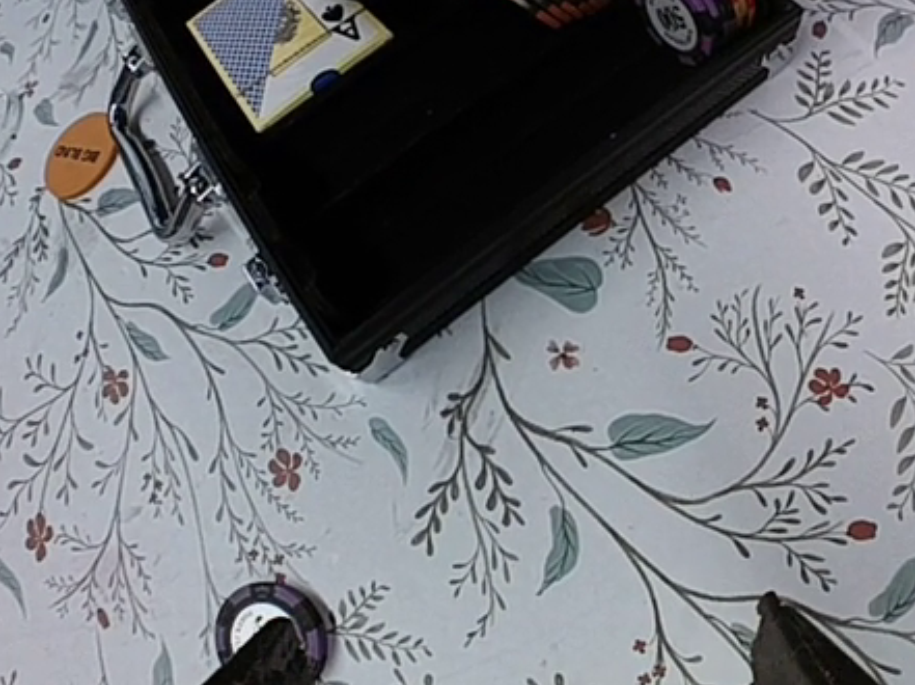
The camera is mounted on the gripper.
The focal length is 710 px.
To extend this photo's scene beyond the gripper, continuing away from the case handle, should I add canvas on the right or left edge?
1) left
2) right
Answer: 2) right
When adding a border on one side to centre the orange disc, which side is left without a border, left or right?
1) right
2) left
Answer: 1) right
